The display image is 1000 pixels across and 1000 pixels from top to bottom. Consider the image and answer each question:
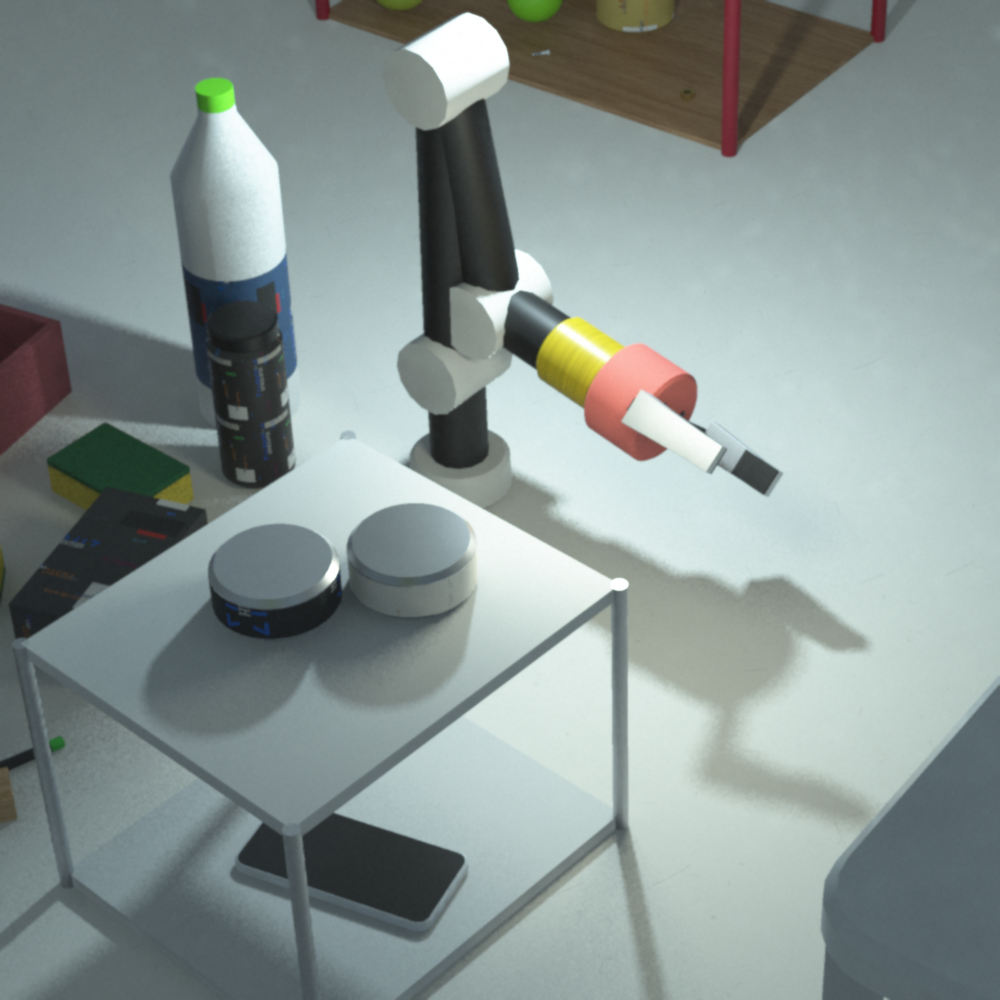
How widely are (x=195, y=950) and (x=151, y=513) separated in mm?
424

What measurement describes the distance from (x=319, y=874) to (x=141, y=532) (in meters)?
0.369

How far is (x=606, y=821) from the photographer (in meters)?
1.773

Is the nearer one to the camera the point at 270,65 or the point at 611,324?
the point at 611,324

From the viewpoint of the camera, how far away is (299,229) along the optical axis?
243.0cm

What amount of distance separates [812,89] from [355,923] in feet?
4.029

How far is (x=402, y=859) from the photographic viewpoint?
5.705ft

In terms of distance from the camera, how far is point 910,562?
2004 mm

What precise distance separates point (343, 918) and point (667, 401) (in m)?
0.459

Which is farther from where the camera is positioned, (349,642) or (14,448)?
(14,448)

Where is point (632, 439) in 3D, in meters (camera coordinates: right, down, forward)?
(0.099, -0.045, 1.877)

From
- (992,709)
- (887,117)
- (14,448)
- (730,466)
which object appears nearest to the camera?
(992,709)

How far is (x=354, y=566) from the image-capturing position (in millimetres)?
1624

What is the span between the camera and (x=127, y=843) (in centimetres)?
177.2

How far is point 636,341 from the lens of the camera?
89.01 inches

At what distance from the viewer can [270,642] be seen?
1.616 metres

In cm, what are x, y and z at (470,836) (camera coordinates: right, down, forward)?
(-2.1, 23.6, 176.6)

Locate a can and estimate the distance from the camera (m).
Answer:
(275, 582), 1.608 m
